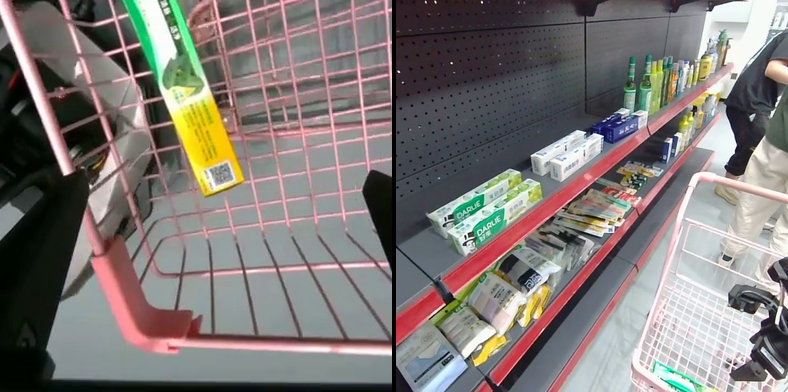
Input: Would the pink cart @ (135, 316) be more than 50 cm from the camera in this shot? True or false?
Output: false
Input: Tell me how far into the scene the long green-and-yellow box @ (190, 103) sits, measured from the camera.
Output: 25.1 cm
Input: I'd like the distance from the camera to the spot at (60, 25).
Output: 66.3 cm
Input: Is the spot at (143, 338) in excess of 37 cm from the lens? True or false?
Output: false
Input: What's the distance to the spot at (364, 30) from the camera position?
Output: 78.5 cm
